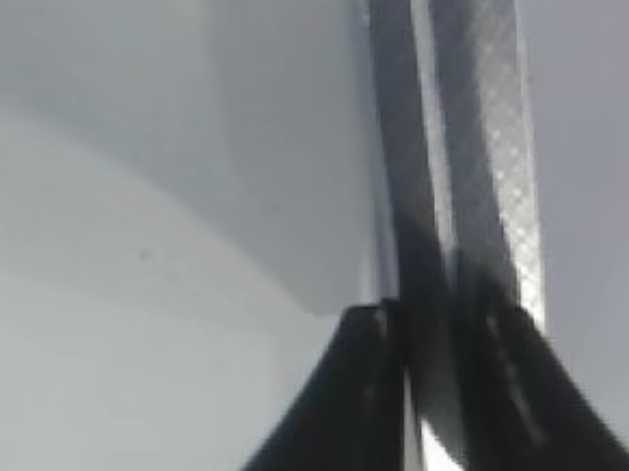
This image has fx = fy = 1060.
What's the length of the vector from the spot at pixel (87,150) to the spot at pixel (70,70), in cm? 1.1 centimeters
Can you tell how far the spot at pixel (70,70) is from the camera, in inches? 5.1 inches
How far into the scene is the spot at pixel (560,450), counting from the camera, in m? 0.088 meters
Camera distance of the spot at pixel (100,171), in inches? 5.4 inches
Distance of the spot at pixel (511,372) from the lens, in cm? 10.0 centimeters
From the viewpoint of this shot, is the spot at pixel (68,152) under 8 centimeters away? no
